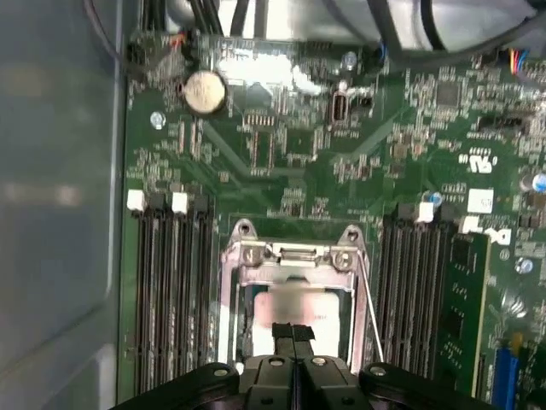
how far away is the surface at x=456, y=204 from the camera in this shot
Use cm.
approx. 17.7 centimeters
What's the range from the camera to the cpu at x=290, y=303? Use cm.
approx. 17.1 centimeters
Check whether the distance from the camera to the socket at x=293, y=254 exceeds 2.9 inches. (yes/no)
yes
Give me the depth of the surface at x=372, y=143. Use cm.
approx. 17.5 centimeters
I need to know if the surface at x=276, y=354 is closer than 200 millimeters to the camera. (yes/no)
yes
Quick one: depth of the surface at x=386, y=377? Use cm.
approx. 10.4 centimeters
